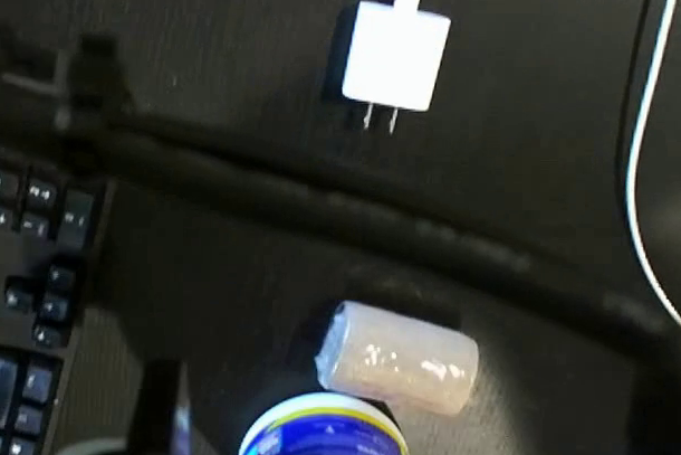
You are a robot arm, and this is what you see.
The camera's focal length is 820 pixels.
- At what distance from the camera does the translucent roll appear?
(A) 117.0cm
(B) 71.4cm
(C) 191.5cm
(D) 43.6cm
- D
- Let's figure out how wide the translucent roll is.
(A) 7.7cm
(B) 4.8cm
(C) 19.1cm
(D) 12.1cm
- B
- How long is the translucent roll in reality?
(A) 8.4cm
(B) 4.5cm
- A
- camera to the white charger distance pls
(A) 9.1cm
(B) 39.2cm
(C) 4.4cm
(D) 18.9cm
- B
